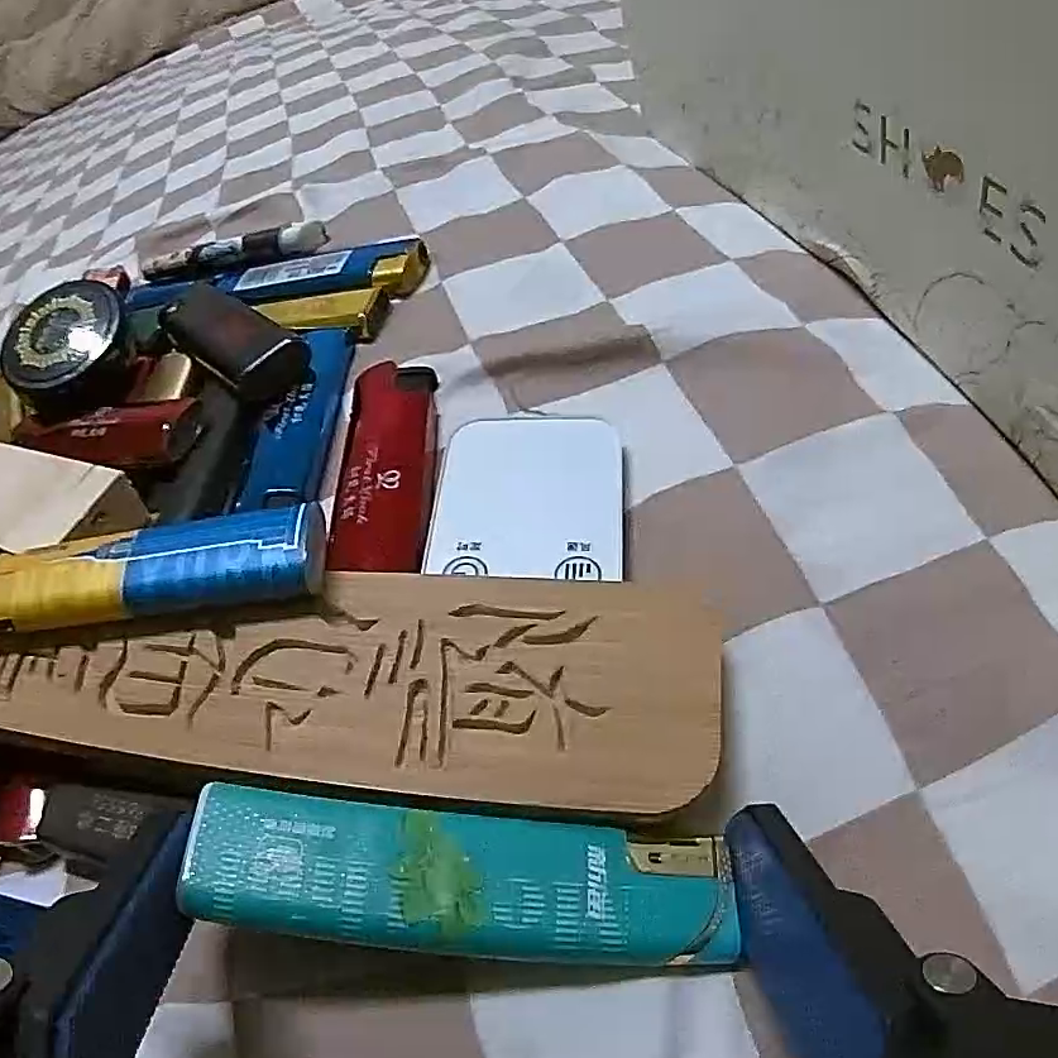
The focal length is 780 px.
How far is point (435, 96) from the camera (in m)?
0.339
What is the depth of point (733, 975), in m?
0.096
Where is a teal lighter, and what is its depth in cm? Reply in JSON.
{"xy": [307, 866], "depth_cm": 10.0}
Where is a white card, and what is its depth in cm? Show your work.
Location: (532, 496)
Opposite edges: (436, 492), (623, 501)
Size in the image = √((623 − 436)² + (501 − 492)²) = 187 px
True size ≈ 3.9 cm
Depth = focal length × true size / size in the image = 780 × 3.9 / 187 = 16.3 cm
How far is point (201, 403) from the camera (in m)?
0.213
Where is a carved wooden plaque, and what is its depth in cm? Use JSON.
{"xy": [554, 695], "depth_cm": 12.1}
